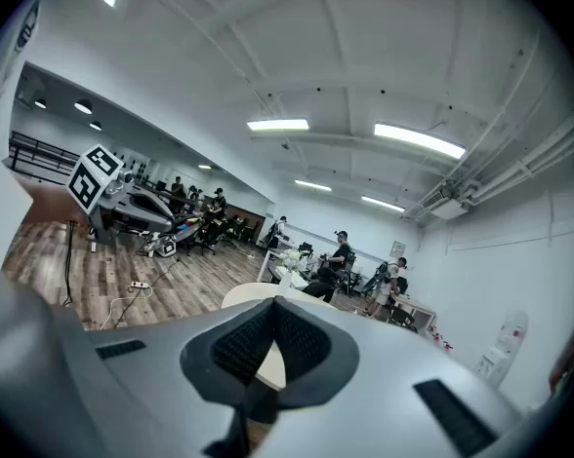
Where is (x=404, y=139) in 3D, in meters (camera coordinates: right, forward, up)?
(1.470, 1.390, 1.085)

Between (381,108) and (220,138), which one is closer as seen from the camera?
(381,108)

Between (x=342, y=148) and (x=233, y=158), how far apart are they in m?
2.757

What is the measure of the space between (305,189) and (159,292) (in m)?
5.288

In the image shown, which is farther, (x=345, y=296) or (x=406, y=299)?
(x=345, y=296)

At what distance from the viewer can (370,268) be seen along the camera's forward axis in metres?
4.425

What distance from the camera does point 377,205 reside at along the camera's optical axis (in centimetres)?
433.5

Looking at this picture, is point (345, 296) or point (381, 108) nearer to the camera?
point (381, 108)

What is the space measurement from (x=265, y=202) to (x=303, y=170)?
1.721 meters

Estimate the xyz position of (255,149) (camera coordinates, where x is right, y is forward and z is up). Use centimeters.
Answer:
(-94.0, 405.6, 240.7)

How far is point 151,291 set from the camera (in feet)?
3.798

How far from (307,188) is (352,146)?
9.090ft

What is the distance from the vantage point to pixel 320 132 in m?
2.845

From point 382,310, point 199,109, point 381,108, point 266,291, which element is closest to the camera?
point 266,291

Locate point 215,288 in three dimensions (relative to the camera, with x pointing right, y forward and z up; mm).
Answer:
(-1013, 1892, -866)

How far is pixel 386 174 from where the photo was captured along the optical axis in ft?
10.334

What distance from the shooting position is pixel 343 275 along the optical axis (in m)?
1.405

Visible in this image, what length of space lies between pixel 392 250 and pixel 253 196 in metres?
5.149

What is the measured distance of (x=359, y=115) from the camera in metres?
2.021

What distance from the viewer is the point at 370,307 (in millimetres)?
3035

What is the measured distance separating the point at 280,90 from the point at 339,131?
1387 millimetres

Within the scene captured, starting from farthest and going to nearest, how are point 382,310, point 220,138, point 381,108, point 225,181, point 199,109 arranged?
point 225,181 → point 382,310 → point 220,138 → point 199,109 → point 381,108

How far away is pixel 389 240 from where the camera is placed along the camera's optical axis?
430.2cm
